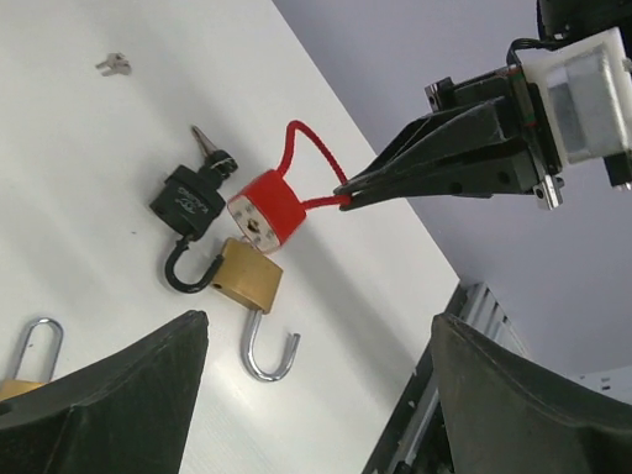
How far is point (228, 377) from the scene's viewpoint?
0.419 meters

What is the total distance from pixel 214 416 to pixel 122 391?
0.334 m

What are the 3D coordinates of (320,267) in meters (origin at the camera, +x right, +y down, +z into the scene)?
(0.005, 0.035, 0.554)

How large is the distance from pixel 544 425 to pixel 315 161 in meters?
0.572

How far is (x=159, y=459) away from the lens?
0.346 feet

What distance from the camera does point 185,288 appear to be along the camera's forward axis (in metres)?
0.410

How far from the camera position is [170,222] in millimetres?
436

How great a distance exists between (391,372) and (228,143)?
1.063 feet

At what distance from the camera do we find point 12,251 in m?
0.345

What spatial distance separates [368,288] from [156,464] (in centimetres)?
50.5

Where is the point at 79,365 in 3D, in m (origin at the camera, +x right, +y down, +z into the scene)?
(-0.170, 0.093, 0.343)

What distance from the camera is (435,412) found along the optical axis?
0.578 m

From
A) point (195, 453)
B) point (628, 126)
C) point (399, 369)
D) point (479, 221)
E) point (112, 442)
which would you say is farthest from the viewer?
point (479, 221)

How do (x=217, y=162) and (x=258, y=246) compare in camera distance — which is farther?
(x=217, y=162)

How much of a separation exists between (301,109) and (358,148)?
0.354 ft

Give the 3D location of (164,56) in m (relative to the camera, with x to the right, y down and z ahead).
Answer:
(-0.160, -0.192, 0.521)

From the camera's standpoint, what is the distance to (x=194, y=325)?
0.134m

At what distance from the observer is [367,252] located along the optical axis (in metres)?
0.624

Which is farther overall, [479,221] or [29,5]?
[479,221]

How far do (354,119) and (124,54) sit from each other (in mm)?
394

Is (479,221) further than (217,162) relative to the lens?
Yes

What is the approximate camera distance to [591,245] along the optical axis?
701mm

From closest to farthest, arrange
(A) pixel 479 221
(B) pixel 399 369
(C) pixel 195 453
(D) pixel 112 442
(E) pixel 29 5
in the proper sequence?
(D) pixel 112 442 < (C) pixel 195 453 < (E) pixel 29 5 < (B) pixel 399 369 < (A) pixel 479 221
